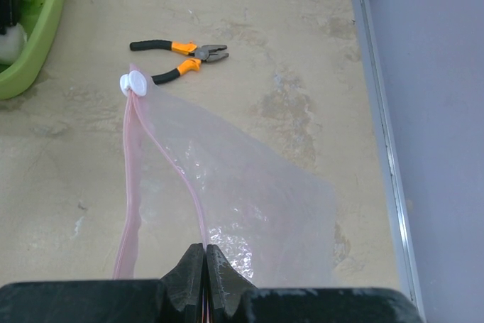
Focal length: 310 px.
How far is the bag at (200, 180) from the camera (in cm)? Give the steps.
Actual span ≈ 29.0 cm
Edge pixels: (126, 177), (331, 188)
Span in pixels = √((331 - 126)² + (188 - 177)²) = 205 px
Distance from the camera = focal length · actual span / span in pixels = 310 · 29.0 / 205 = 43.9 cm
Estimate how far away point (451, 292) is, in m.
0.43
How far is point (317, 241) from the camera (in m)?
0.43
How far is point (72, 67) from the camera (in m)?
0.42
